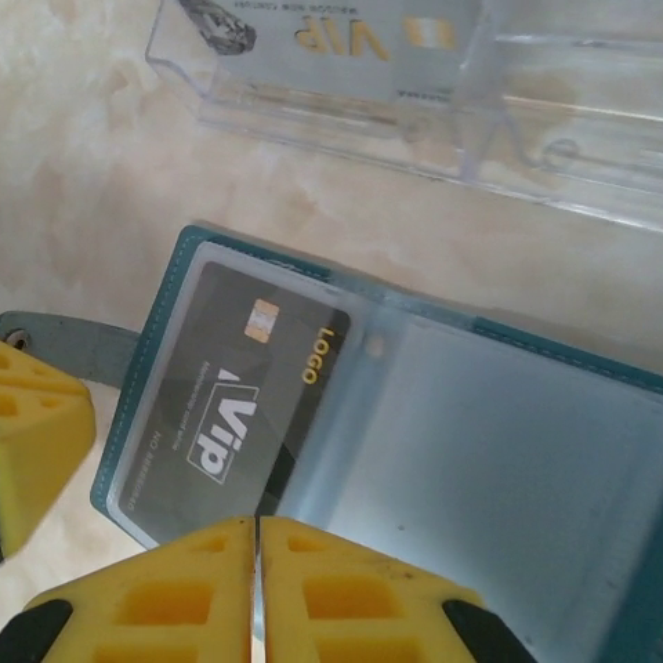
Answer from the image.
Fingertips to the VIP card at column 297, row 36, what's the distance? 12.5 centimeters
